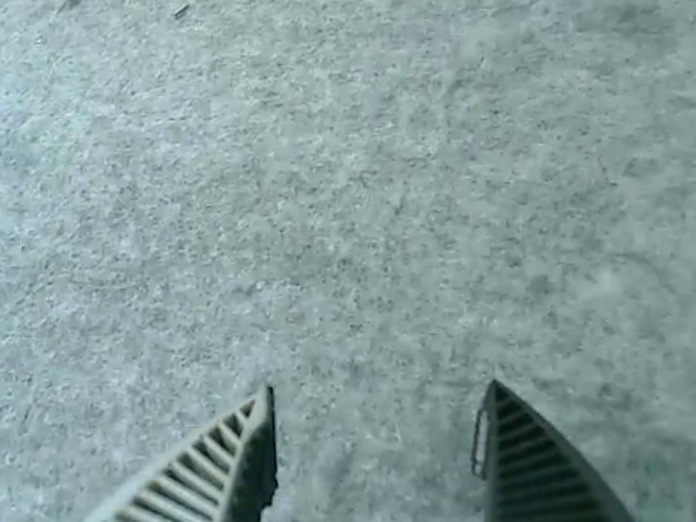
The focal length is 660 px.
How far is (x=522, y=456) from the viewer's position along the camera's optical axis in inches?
4.02

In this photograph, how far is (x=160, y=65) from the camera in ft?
0.770

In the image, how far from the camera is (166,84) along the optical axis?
0.230 metres

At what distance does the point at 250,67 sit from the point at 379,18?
4.6 centimetres

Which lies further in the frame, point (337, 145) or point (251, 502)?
point (337, 145)

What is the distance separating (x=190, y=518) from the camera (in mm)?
87

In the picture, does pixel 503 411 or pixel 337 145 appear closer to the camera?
pixel 503 411

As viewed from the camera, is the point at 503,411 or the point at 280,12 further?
the point at 280,12

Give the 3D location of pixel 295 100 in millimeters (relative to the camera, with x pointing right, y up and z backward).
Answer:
(-17, 51, -213)

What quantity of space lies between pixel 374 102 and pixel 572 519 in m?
0.148

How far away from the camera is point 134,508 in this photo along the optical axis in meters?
0.090

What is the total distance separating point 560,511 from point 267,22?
0.628 feet

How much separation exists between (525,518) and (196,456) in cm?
5.0

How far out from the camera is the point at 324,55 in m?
0.219

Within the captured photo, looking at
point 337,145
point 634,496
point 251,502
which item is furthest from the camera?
point 337,145

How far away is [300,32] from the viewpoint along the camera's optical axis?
225 millimetres

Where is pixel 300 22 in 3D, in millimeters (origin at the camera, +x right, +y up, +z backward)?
(-16, 80, -227)

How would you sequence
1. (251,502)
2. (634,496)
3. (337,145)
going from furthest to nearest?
(337,145) > (634,496) > (251,502)

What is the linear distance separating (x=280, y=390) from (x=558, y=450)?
0.086 metres

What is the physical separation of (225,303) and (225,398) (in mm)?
28

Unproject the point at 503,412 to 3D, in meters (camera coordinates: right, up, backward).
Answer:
(0.028, -0.027, -0.117)

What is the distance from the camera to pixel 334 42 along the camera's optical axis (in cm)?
22.0

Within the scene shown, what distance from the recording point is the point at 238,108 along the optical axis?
0.712ft
